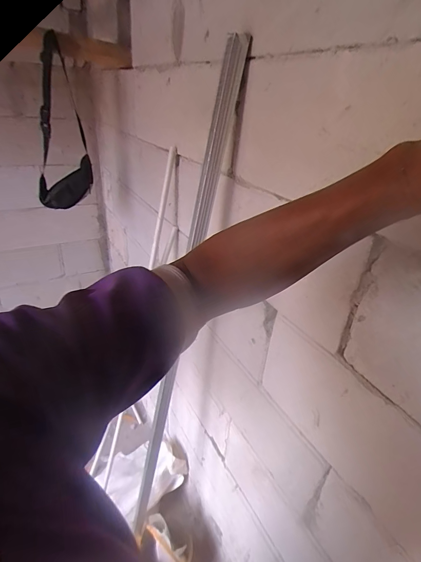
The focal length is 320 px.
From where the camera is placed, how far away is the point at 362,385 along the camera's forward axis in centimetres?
46.5

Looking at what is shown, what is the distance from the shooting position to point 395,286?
393 mm

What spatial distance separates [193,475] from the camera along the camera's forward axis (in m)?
1.180

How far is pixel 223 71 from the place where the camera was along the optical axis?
0.510 meters

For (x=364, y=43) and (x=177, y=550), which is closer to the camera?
(x=364, y=43)

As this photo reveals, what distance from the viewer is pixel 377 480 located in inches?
18.76

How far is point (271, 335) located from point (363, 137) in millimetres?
378

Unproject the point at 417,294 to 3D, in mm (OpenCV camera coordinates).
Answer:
(237, 15, 369)

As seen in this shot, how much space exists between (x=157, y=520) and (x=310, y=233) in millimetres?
1209

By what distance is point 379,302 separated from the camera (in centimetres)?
41.4

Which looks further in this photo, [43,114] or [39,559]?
[43,114]

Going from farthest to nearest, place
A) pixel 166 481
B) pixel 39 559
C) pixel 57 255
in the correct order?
pixel 57 255 → pixel 166 481 → pixel 39 559

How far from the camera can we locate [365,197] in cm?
23.9

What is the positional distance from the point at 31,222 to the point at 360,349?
1476 mm

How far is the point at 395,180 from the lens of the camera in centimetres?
22.6

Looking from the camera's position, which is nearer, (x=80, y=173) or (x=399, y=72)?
(x=399, y=72)

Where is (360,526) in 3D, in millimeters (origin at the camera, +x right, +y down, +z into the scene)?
(241, 395, 519)

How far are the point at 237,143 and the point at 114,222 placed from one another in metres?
1.013

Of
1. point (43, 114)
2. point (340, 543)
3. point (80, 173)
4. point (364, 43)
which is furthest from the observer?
point (80, 173)

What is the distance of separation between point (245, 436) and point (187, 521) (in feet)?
2.398

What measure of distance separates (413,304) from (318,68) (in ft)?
1.058

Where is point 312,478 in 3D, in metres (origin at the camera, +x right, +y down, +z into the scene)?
(0.190, 0.367, 0.600)

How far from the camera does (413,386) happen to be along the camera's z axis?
1.301 feet
